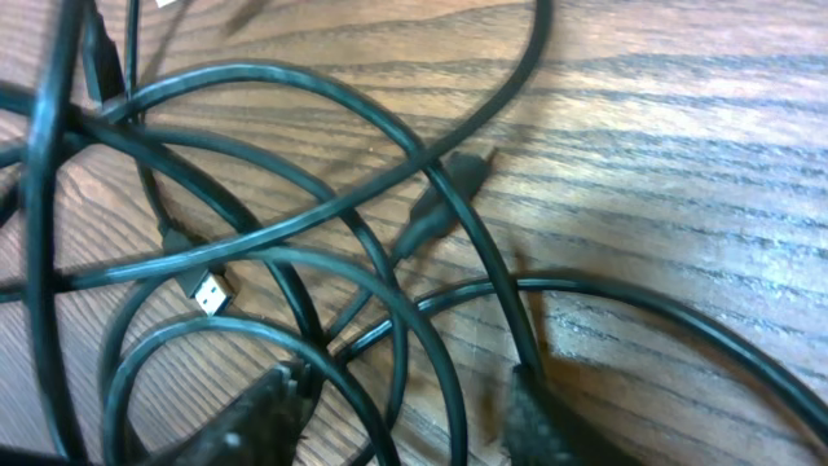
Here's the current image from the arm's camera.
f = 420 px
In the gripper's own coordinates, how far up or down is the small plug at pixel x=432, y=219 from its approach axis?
Up: 0.023m.

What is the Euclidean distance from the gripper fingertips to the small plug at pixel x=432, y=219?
0.048m.

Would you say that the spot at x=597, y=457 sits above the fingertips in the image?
No.

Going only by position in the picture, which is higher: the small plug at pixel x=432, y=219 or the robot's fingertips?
The small plug at pixel x=432, y=219.

